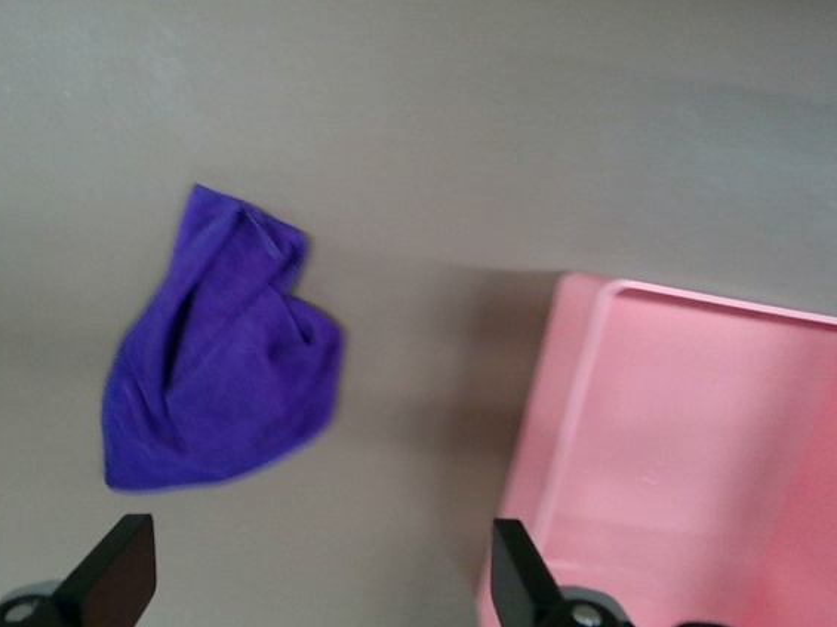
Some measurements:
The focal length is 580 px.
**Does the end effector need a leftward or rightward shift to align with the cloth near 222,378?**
Left.

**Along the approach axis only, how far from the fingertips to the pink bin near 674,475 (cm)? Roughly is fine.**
28 centimeters.

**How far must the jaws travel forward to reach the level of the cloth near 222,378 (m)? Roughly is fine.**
0.25 meters.

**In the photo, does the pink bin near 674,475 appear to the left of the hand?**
No.

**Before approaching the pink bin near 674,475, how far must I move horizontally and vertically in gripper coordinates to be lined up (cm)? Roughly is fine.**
Right 26 centimeters, then down 10 centimeters.

